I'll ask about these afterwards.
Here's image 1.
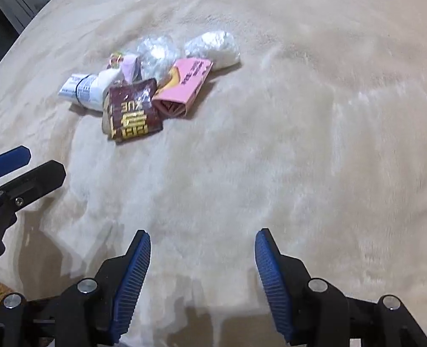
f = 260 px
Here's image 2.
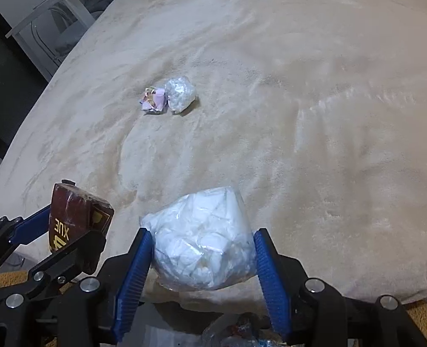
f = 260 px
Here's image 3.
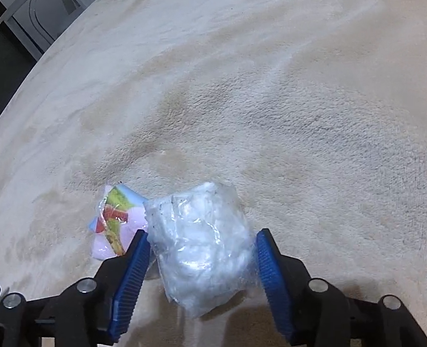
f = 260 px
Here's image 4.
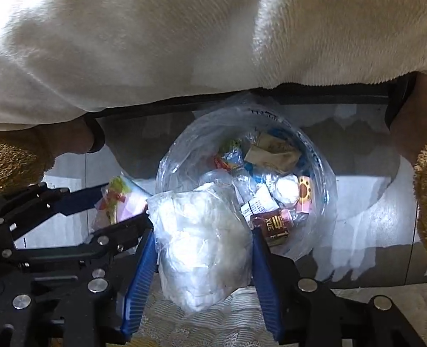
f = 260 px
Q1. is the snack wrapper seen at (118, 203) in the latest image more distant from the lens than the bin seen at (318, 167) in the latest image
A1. no

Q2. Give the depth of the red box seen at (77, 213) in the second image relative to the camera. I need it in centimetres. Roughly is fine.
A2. roughly 15 centimetres

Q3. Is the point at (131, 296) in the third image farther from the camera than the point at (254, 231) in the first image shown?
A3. no

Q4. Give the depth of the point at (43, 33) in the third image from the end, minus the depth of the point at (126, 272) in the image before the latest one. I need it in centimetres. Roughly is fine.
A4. 121 centimetres

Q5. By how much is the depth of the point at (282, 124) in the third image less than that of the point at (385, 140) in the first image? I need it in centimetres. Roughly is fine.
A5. 5 centimetres

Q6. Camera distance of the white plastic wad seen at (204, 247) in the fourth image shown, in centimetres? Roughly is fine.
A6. roughly 11 centimetres

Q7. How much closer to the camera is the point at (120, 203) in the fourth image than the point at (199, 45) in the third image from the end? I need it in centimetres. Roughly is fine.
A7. 29 centimetres

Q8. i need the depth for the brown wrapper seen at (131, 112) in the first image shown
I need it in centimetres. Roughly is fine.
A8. roughly 24 centimetres

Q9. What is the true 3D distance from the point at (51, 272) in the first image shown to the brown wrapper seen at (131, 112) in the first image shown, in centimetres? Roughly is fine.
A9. roughly 19 centimetres

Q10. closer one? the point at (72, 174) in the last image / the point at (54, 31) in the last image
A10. the point at (54, 31) in the last image

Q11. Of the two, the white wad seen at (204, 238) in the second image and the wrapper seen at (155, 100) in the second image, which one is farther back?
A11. the wrapper

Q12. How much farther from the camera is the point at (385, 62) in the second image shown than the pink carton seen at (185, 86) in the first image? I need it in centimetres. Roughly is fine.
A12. 10 centimetres

